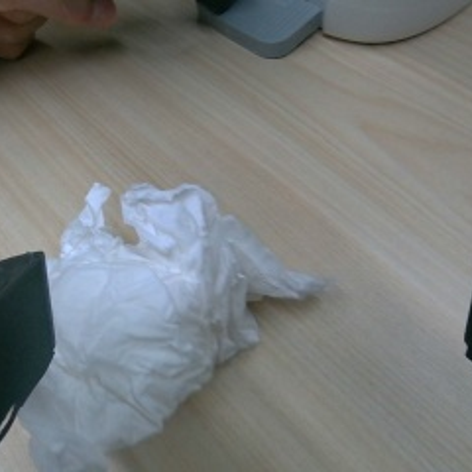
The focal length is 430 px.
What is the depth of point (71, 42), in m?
0.242
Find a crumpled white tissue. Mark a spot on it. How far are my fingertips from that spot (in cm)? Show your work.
Where the fingertips would meet: pixel (253, 260), depth ≈ 11.2 cm
Crumpled white tissue: pixel (148, 315), depth ≈ 13.2 cm
Ahead = object depth - fingertip depth = 13.2 - 11.2 = 2.0 cm
Right of the fingertips ≈ -3.1 cm
Down from the fingertips ≈ 1.8 cm
Straight-line distance = sqrt(ahead^2 + right^2 + down^2) = sqrt(2.0^2 + (-3.1)^2 + 1.8^2) = 4.1 cm
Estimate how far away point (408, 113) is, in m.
0.209
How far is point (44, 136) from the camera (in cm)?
20.8
